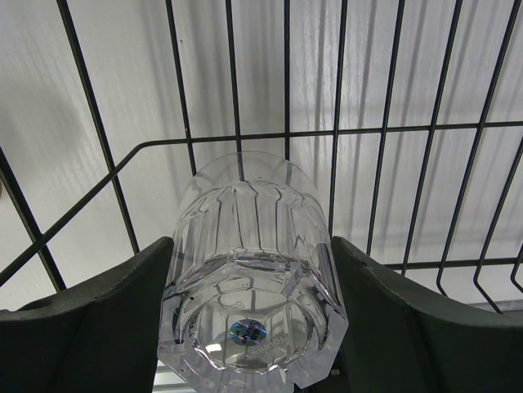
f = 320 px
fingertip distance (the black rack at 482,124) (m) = 0.157
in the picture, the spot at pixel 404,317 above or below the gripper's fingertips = below
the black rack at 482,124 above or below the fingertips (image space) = above
